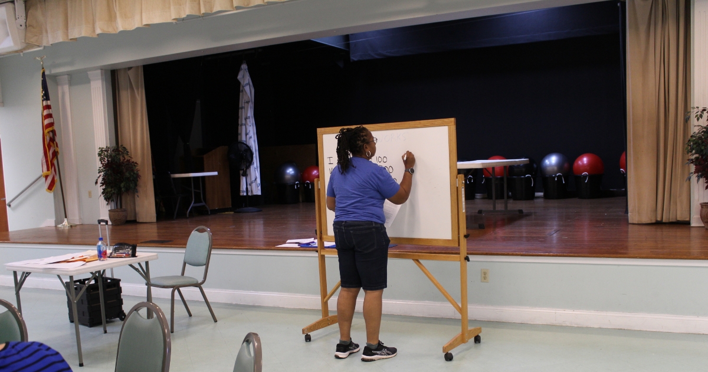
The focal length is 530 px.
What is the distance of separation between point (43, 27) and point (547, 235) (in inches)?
237

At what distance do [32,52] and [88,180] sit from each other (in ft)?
6.75

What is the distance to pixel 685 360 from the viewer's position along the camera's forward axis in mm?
2908

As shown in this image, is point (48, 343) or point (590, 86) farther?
point (590, 86)

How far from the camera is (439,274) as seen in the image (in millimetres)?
3932

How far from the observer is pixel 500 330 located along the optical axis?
3.59 meters

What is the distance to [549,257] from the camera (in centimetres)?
366

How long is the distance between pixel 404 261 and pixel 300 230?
2.12 m

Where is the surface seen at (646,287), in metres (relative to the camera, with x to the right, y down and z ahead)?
(1.92, 0.66, 3.45)

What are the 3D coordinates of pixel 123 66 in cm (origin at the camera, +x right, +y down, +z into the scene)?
(-325, -169, 743)

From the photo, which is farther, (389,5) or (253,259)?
(389,5)

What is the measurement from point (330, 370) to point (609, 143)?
7.53 meters

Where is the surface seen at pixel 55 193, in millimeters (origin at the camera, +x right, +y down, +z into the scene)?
(-4471, 119, 7887)

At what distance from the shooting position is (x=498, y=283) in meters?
3.80

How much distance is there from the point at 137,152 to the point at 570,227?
602cm

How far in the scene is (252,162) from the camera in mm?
8461

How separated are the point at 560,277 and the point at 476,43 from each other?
659 cm

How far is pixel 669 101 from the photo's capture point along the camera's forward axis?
502 centimetres

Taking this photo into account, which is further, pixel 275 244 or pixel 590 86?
pixel 590 86

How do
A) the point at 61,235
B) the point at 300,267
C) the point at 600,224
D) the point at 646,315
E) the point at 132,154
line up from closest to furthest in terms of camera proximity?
the point at 646,315, the point at 300,267, the point at 600,224, the point at 61,235, the point at 132,154

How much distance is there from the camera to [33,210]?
801 cm

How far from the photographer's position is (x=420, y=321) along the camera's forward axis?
12.7 feet

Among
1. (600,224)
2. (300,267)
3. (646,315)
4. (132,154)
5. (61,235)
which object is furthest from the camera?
(132,154)
